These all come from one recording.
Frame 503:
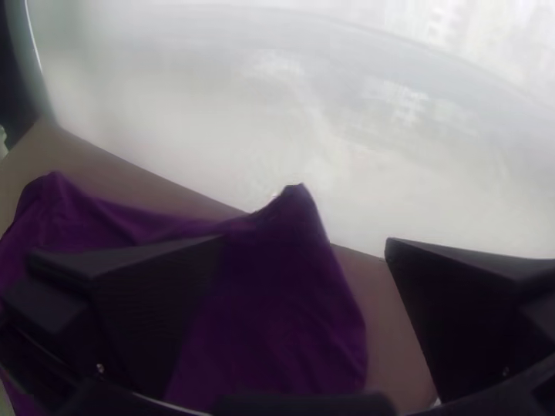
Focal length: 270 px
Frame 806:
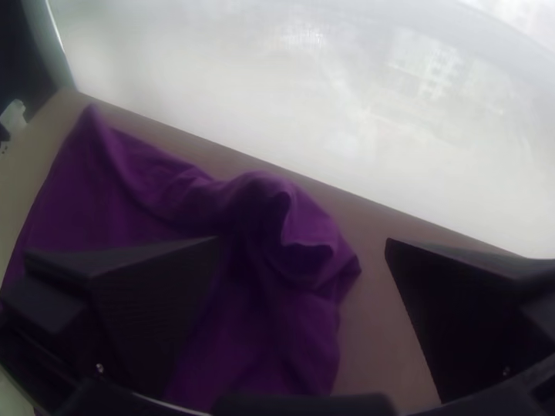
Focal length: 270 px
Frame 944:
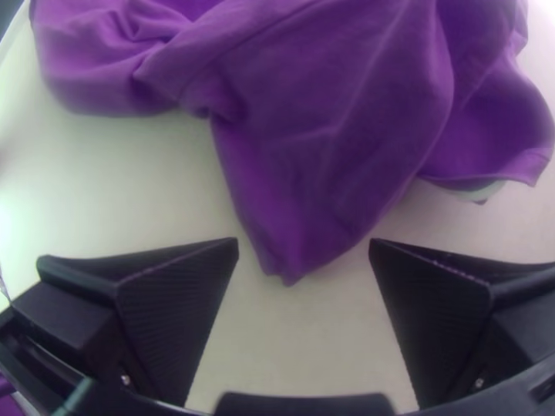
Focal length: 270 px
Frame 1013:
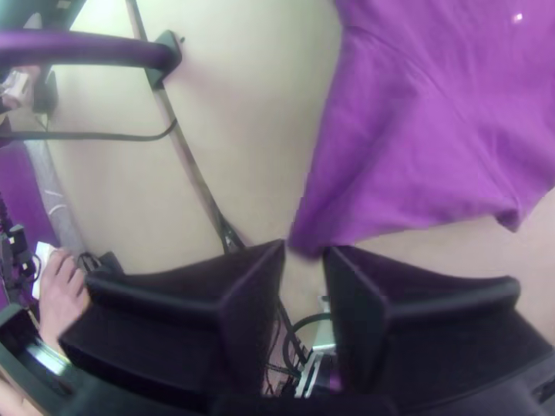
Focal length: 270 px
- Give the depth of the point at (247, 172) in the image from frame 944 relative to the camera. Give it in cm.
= 12.2
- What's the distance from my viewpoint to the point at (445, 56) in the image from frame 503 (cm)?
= 27.4
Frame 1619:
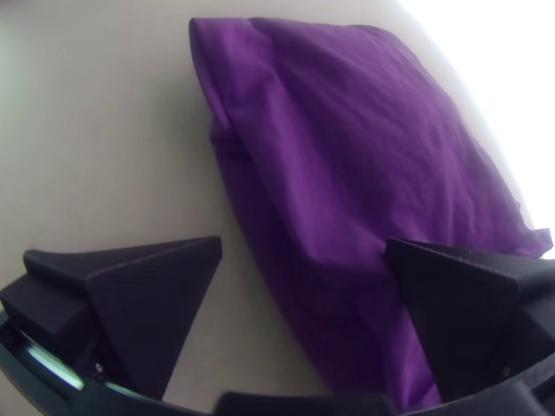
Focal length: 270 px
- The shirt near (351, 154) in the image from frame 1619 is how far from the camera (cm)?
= 11.3
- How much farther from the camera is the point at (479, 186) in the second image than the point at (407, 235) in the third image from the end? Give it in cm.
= 15.6
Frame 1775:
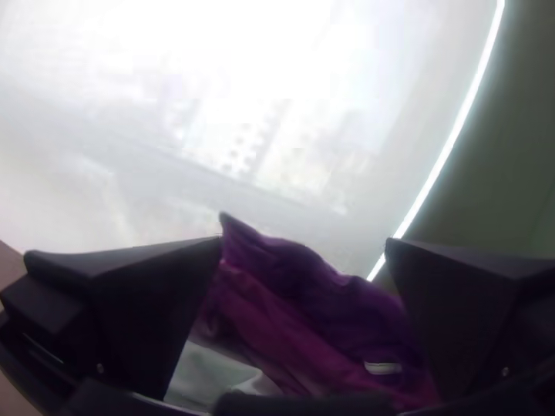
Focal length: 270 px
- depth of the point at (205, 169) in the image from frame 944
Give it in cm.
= 15.1
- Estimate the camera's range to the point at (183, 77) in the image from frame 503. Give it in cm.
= 45.0
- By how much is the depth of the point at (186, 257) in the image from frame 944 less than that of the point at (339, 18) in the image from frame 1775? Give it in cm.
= 31.5
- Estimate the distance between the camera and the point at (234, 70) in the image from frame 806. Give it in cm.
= 42.7
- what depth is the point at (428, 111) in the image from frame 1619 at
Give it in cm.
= 12.8
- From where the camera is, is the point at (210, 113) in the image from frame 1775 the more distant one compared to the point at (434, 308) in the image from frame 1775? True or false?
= true
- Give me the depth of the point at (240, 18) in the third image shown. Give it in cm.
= 8.7
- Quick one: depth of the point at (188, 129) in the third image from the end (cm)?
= 24.7
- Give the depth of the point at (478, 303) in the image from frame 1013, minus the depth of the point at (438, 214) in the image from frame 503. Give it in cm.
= -30.9
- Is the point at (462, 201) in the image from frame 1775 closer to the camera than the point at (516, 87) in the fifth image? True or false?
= false
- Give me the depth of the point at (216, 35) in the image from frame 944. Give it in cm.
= 9.1
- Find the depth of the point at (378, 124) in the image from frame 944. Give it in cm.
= 9.1
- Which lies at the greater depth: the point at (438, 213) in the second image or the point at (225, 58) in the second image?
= point at (225, 58) in the second image
